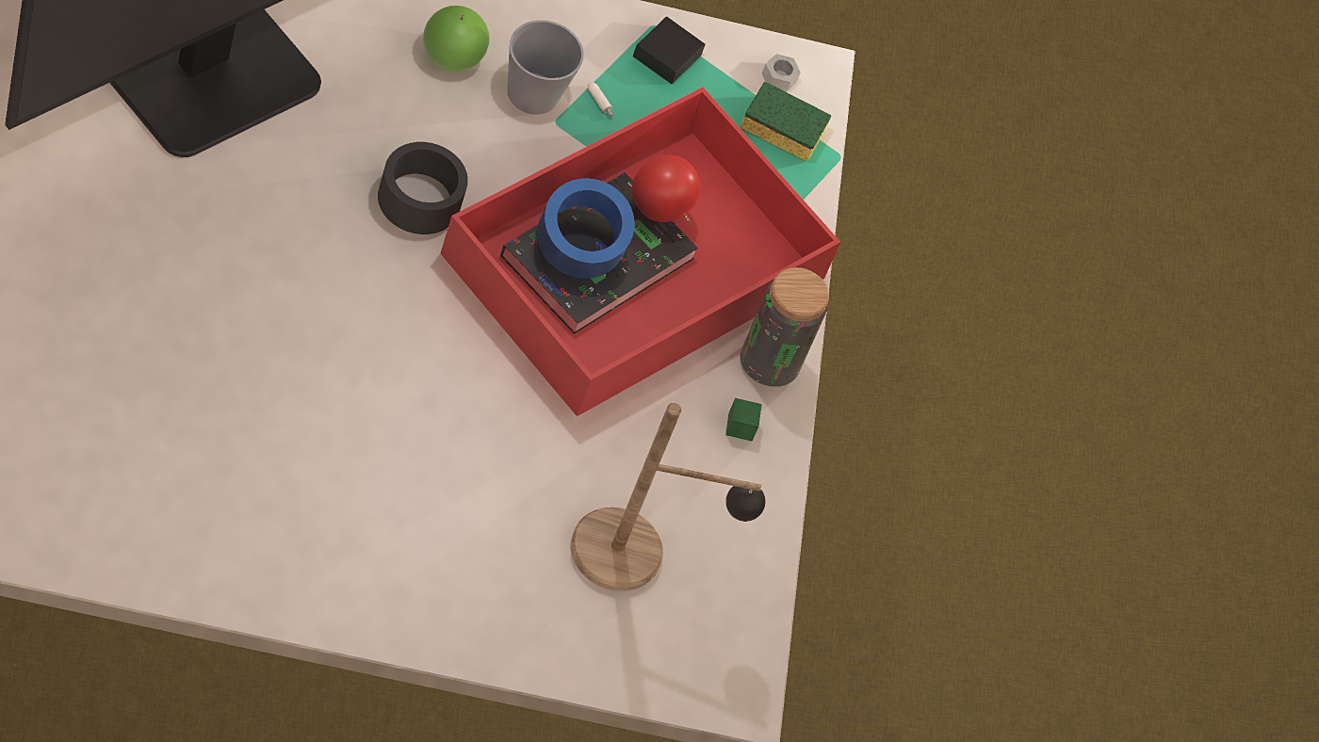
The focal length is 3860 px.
What is the depth value of the point at (743, 707)? No need to be exact. 420cm
Is the point at (823, 495) further away from the camera than the cup at (542, 65)? (Y/N) Y
What is the distance between the camera and the ball at (744, 503)? No need to be exact. 413cm
closer to camera: the point at (752, 337) or the point at (831, 309)? The point at (752, 337)
How much distance separates the camera from the point at (748, 315)? No need to be exact. 448cm
